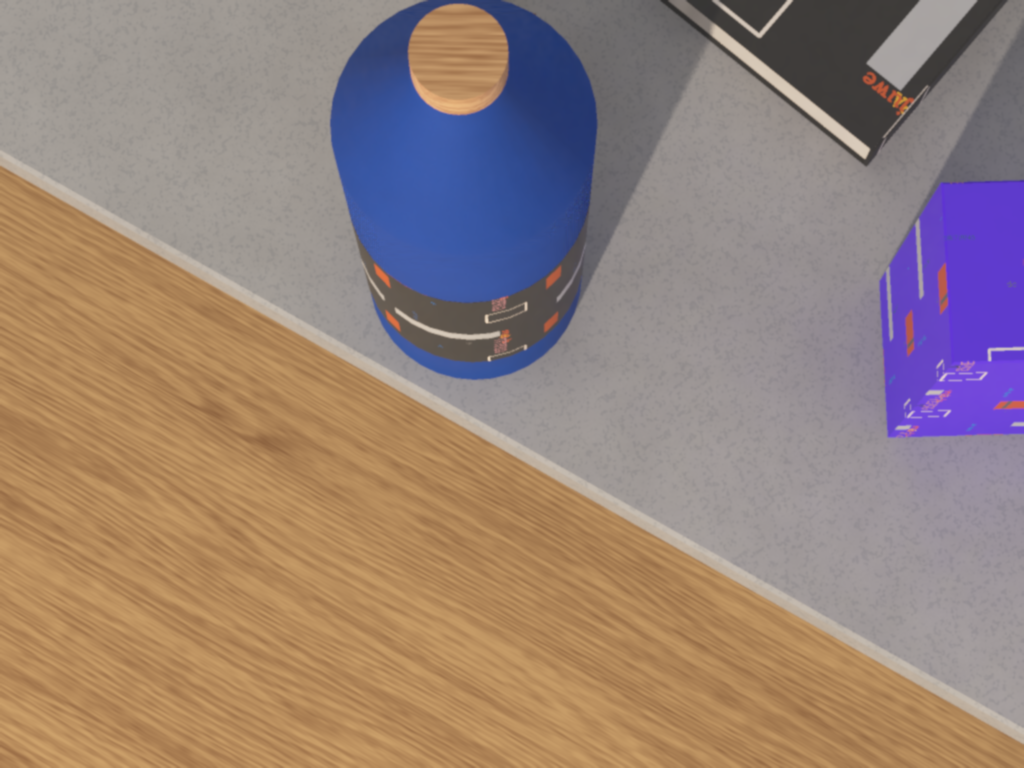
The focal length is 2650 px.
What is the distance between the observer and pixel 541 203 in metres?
0.86

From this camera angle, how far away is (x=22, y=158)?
1110 mm

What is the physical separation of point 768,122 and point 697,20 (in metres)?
0.05

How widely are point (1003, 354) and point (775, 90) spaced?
0.23m

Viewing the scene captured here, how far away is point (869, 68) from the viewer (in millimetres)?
1090

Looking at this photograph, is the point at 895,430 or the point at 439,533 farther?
the point at 439,533

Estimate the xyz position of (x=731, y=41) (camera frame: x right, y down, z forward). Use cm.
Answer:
(9.1, -14.3, 110.5)

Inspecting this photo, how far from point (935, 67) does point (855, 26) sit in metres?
0.04

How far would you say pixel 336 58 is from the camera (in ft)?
3.67

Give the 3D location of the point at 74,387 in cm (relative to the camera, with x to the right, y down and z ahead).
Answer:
(-28.4, 0.2, 172.5)

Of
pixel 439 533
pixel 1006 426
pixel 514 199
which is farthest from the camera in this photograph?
pixel 439 533

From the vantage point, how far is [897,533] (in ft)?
3.55

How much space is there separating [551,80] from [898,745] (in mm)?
928

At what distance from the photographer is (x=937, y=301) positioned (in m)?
0.95

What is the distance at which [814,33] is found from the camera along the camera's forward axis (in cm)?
109.3

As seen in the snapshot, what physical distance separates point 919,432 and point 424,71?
1.180ft

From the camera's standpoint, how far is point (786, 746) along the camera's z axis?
1683 mm

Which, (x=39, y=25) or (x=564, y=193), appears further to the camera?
(x=39, y=25)

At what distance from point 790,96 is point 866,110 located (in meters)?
0.04

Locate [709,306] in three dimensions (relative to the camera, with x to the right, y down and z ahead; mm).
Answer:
(82, -32, 1098)

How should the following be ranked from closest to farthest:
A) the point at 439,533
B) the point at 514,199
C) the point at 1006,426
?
the point at 514,199
the point at 1006,426
the point at 439,533

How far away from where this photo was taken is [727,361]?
1094 mm

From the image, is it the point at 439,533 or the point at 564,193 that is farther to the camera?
the point at 439,533
